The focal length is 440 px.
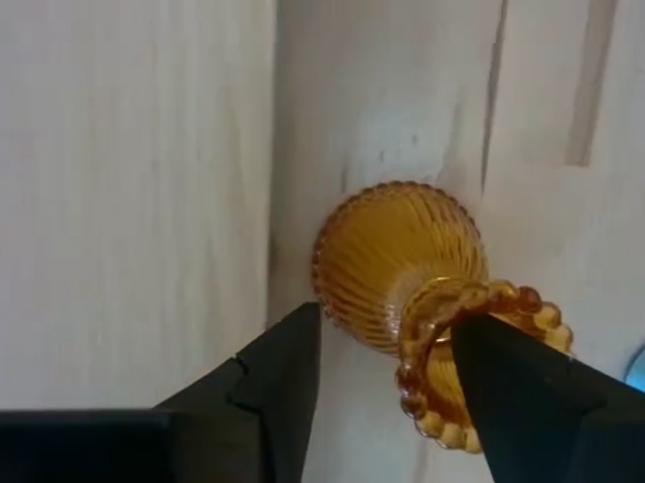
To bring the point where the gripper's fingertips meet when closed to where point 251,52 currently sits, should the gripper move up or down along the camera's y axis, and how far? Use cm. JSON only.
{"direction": "up", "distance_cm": 7.8}

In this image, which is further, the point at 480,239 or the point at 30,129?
the point at 480,239

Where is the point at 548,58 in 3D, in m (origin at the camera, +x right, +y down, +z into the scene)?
(0.095, -0.077, 0.176)

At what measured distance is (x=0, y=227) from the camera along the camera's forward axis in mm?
143

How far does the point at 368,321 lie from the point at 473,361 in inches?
2.44

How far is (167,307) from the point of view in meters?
0.145

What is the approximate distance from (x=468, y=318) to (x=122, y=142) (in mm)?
114

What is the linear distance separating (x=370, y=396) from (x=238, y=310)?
0.279ft

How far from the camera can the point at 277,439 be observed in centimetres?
6.7

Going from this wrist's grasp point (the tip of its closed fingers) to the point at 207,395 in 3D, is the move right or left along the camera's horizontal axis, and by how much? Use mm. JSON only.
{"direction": "left", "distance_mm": 33}

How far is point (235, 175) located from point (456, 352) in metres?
0.084

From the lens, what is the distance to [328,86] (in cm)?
17.8

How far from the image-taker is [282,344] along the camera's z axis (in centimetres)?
8.0

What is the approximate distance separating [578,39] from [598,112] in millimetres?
31

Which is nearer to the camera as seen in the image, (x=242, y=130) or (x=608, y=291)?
(x=242, y=130)

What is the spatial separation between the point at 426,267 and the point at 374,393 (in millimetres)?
80

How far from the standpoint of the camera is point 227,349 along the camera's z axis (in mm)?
147

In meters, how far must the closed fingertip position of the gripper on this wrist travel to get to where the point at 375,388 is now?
0.098

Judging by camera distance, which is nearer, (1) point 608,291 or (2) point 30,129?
(2) point 30,129

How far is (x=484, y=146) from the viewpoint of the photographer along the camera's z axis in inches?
7.12

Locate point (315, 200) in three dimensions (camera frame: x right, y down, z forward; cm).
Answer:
(-0.3, -1.7, 18.4)

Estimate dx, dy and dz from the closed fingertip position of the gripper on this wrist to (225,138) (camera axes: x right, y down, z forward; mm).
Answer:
(-47, -52, 29)

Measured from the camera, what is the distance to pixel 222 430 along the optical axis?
0.046 metres

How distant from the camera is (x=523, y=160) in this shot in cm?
18.1

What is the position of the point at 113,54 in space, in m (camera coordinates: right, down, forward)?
(-0.063, -0.056, 0.135)
